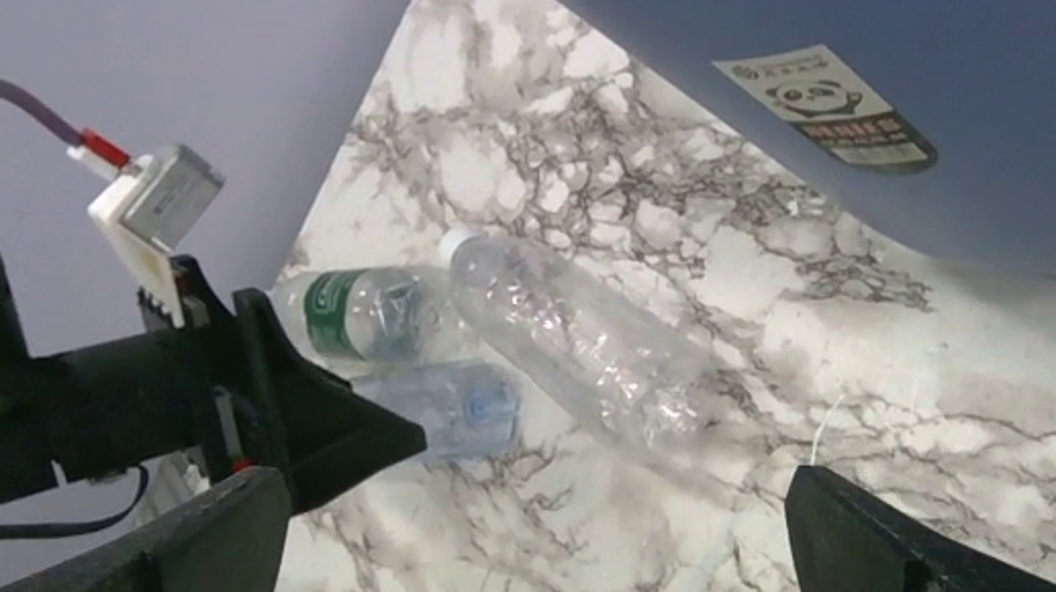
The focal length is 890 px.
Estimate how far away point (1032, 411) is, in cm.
33.3
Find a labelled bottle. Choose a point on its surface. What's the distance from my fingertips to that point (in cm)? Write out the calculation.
Where the fingertips would meet: pixel (531, 481), depth ≈ 14.9 cm
Labelled bottle: pixel (370, 315), depth ≈ 55.7 cm
Ahead = object depth - fingertip depth = 55.7 - 14.9 = 40.8 cm
Right of the fingertips ≈ -12.0 cm
Down from the fingertips ≈ -5.4 cm
Total distance = sqrt(ahead^2 + right^2 + down^2) = sqrt(40.8^2 + (-12.0)^2 + (-5.4)^2) = 42.9 cm
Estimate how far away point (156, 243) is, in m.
0.36
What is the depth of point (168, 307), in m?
0.38
